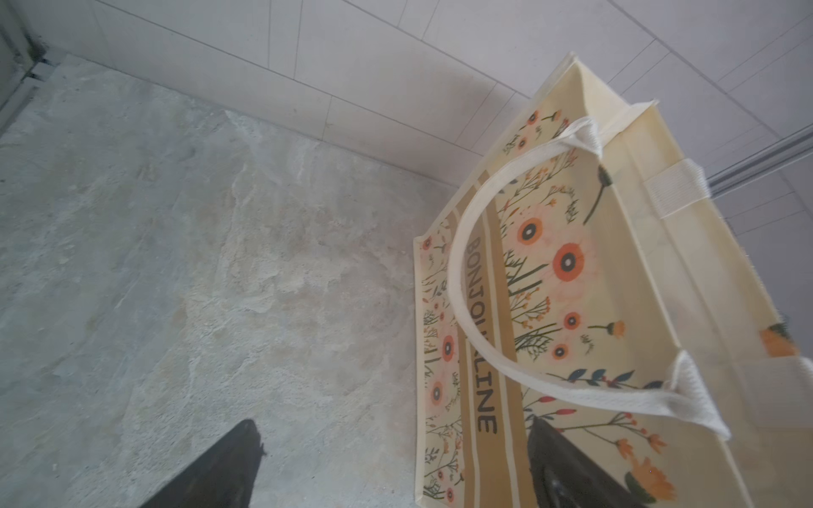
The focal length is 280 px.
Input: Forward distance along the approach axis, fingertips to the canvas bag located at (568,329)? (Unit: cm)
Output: 10.3 cm
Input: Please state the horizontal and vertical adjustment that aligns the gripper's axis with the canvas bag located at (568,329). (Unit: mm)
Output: 127 mm to the right, 44 mm down
